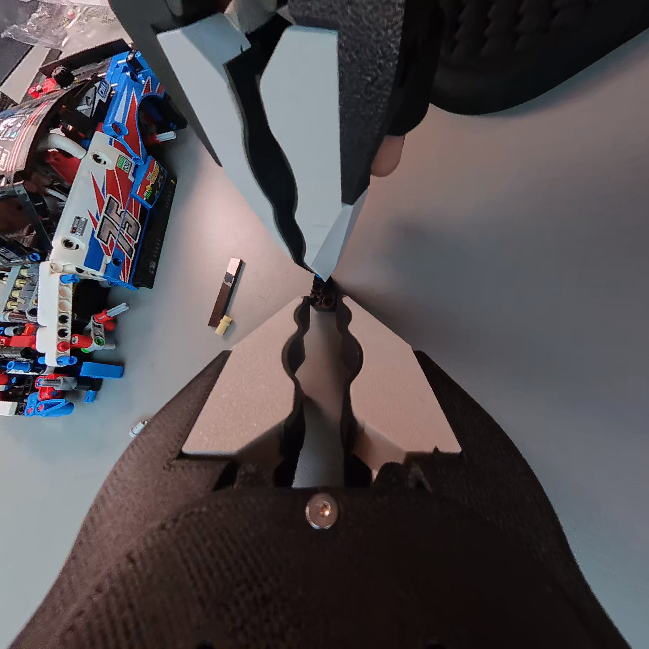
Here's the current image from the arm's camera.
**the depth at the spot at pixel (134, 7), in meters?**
Roughly 0.076 m

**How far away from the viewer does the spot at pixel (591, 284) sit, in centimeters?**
Roughly 12.6 cm

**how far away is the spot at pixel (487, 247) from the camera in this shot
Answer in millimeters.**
Roughly 143 mm

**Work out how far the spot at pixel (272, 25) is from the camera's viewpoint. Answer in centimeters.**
Roughly 8.6 cm

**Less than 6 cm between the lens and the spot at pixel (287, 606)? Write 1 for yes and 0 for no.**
1

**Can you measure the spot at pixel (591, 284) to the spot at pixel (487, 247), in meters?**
Roughly 0.047 m

